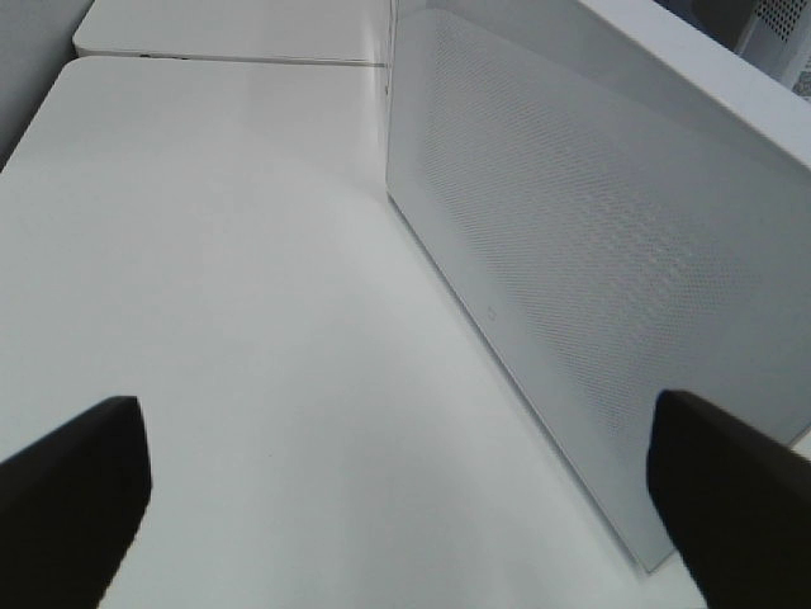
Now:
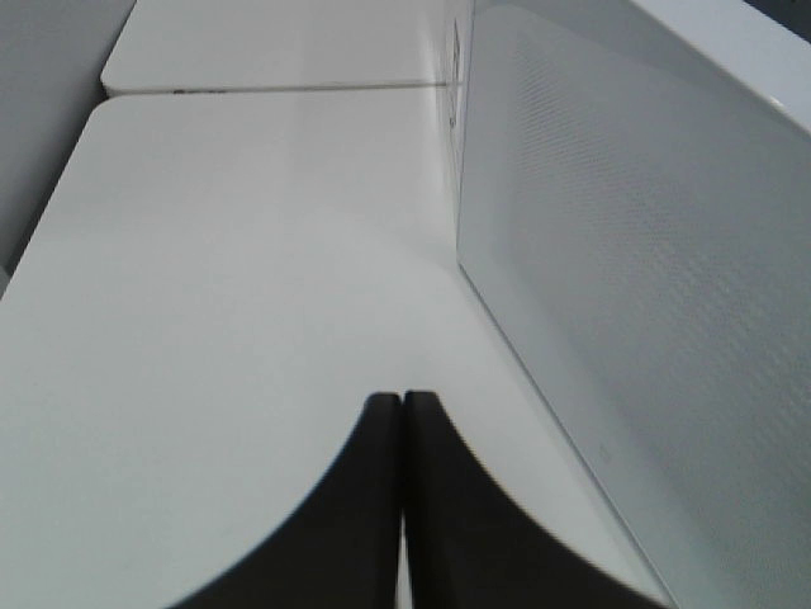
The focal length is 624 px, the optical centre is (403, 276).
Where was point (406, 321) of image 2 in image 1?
[341, 235]
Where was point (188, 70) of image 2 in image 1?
[154, 40]
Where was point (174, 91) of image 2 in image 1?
[140, 55]
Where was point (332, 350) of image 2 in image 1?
[278, 253]
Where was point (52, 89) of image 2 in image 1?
[30, 44]
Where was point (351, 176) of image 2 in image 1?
[298, 128]
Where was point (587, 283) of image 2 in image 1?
[478, 166]
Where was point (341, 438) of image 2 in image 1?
[283, 314]
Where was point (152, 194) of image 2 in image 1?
[120, 133]
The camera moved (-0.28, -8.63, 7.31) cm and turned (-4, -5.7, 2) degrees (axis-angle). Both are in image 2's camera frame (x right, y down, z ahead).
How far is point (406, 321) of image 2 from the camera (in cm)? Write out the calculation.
In image 1: (341, 235)
Lens distortion: small
Without the rotation = (341, 235) rotated by (4, 5.7, -2) degrees = (401, 192)
Parallax in y = 192 − 321 = -129 px
Pixels from centre = 192 − 276 = -84 px
Depth = (focal length × move down − pixels from centre × move ahead) ÷ parallax = (624 × (-8.63) − (-84) × 7.31) ÷ (-129) = (-5385.12 − (-614.04)) ÷ (-129) = -4771.08 ÷ (-129) = 37.0 cm
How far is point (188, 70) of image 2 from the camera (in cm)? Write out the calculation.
In image 1: (154, 40)
Lens distortion: small
Without the rotation = (154, 40) rotated by (4, 5.7, -2) degrees = (209, 6)
Parallax in y = 6 − 70 = -64 px
Pixels from centre = 6 − 276 = -270 px
Depth = (focal length × move down − pixels from centre × move ahead) ÷ parallax = (624 × (-8.63) − (-270) × 7.31) ÷ (-64) = (-5385.12 − (-1973.7)) ÷ (-64) = -3411.42 ÷ (-64) = 53.3 cm
